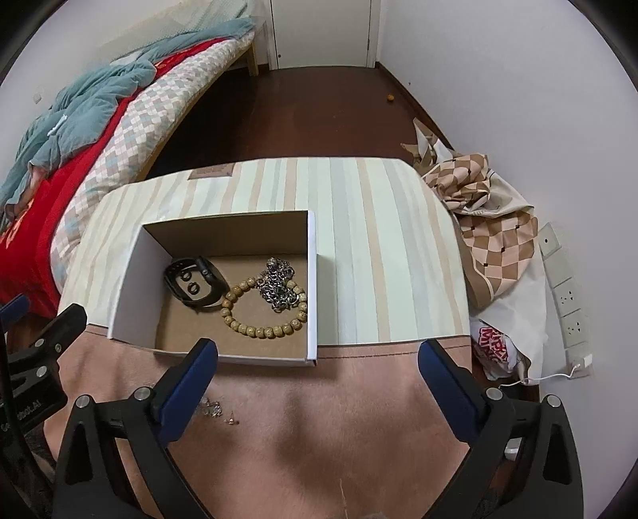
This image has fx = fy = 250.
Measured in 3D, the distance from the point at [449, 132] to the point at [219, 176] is 109.7 centimetres.
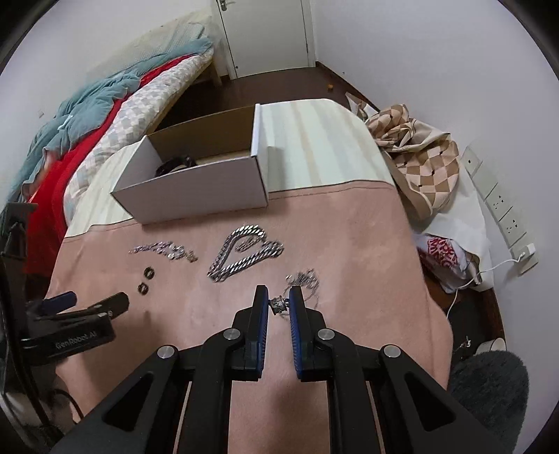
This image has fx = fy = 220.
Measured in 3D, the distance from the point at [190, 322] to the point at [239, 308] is 5.0 centimetres.
